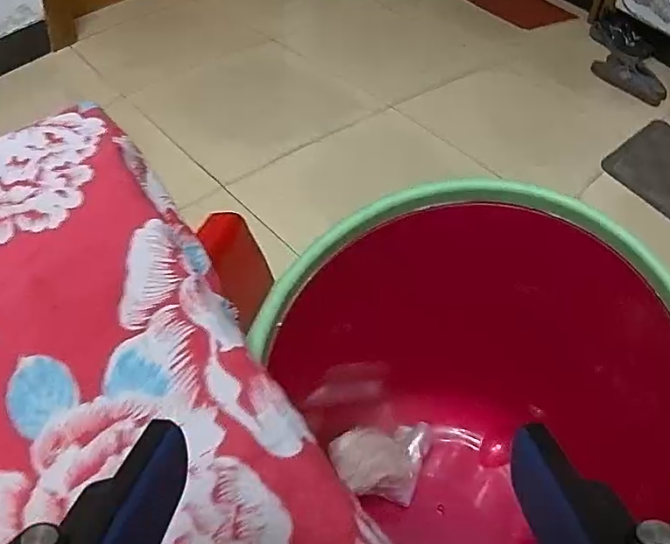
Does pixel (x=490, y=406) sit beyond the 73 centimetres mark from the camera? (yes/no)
No.
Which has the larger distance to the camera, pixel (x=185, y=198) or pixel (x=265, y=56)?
Pixel (x=265, y=56).
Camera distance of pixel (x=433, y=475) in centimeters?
43.6 centimetres.
